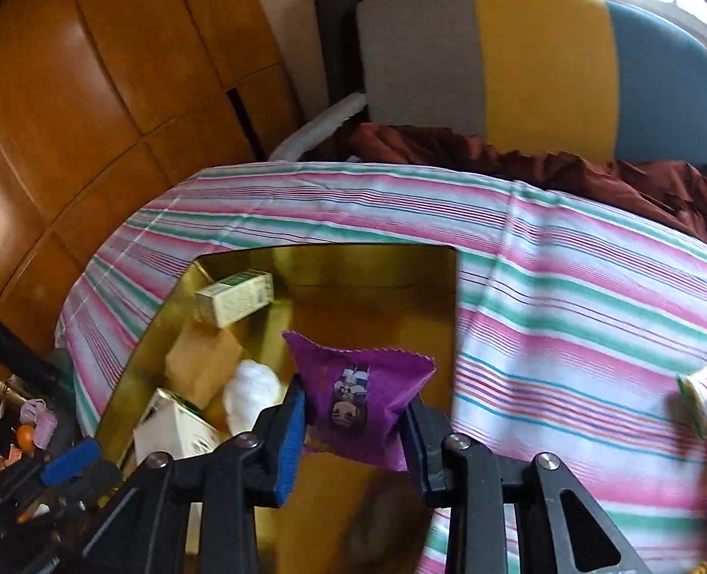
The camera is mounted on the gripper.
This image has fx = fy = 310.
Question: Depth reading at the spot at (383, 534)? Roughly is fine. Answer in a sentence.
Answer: From the look of it, the spot at (383, 534) is 144 mm from the camera.

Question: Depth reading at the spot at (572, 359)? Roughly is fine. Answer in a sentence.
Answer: From the look of it, the spot at (572, 359) is 183 mm from the camera.

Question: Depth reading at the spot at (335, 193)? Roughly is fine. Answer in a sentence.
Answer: From the look of it, the spot at (335, 193) is 407 mm from the camera.

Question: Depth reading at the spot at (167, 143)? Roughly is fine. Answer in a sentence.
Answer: From the look of it, the spot at (167, 143) is 781 mm from the camera.

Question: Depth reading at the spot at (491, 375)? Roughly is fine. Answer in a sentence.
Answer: From the look of it, the spot at (491, 375) is 197 mm from the camera.

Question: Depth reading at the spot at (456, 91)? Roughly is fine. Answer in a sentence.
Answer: From the look of it, the spot at (456, 91) is 696 mm from the camera.

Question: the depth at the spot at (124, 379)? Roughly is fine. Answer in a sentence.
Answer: The estimated depth of the spot at (124, 379) from the camera is 219 mm.

